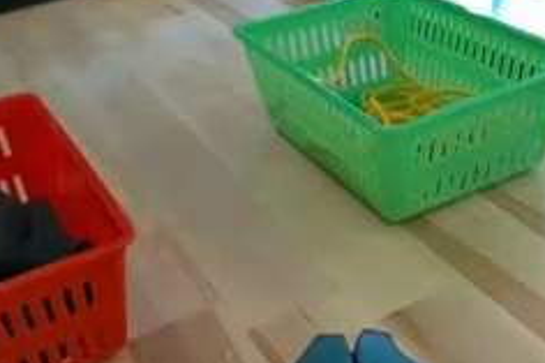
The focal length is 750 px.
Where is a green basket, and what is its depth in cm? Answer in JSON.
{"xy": [416, 165], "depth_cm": 31.7}
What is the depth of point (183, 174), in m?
0.396
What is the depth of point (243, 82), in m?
0.487
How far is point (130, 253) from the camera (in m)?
0.343
